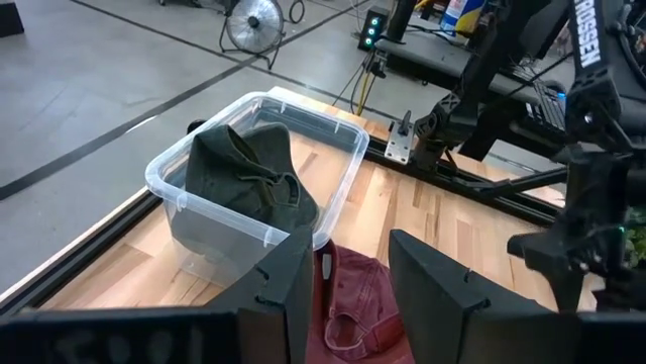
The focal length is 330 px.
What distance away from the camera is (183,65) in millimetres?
2629

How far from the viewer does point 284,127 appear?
495mm

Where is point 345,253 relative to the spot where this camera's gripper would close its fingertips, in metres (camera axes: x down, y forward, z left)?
(0.078, 0.352, -0.018)

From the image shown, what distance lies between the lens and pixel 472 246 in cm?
59.6

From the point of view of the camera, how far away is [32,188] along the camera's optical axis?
1.396m

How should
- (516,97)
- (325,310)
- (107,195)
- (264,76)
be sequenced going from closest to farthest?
1. (325,310)
2. (516,97)
3. (107,195)
4. (264,76)

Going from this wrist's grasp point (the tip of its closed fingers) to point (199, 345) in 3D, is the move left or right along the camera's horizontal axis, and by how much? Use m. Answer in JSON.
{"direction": "left", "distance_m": 0.024}

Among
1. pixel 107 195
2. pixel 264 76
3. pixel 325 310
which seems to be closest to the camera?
pixel 325 310

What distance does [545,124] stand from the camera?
89.5cm

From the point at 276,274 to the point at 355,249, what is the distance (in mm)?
464

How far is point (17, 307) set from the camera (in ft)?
1.086

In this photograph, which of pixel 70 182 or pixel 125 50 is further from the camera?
pixel 125 50

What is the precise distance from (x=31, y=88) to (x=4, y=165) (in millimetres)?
736

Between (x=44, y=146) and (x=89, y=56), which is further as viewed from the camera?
(x=89, y=56)

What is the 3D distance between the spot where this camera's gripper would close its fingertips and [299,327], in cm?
3.8

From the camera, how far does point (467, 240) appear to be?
23.84 inches

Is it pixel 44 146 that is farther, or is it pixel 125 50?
pixel 125 50

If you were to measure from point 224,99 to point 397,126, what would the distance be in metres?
1.853

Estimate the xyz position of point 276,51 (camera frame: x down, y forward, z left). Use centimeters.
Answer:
(-130.4, 318.6, 48.8)

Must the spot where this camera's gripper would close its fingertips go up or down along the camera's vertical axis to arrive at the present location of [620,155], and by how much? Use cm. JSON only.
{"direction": "up", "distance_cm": 5.0}

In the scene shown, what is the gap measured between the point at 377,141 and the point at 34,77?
237.2 cm

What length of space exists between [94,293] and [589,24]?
64.3 centimetres

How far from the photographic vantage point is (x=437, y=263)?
0.258 feet

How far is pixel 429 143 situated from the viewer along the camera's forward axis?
2.146 ft

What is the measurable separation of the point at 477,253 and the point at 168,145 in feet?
5.688

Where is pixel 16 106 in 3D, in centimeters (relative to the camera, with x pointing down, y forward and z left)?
(-42.7, 177.4, 169.7)

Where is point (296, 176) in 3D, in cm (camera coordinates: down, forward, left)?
(-1.2, 48.6, 4.4)
